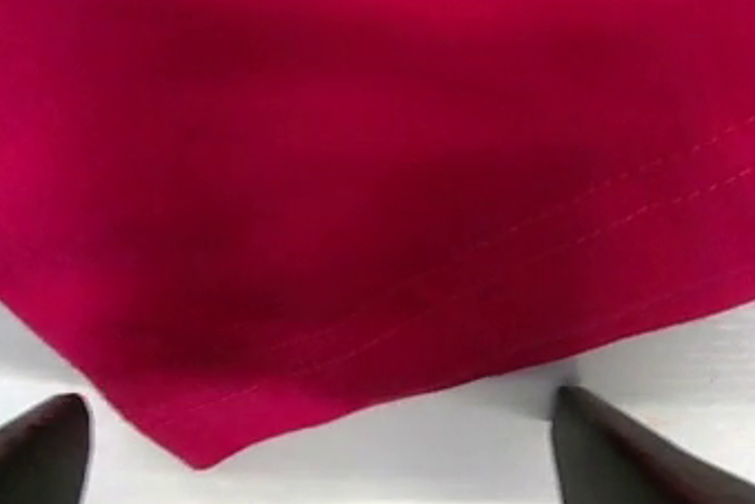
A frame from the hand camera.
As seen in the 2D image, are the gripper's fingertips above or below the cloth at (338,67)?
below

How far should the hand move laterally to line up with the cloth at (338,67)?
right by 0.4 centimeters

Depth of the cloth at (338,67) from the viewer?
~11.0 centimeters

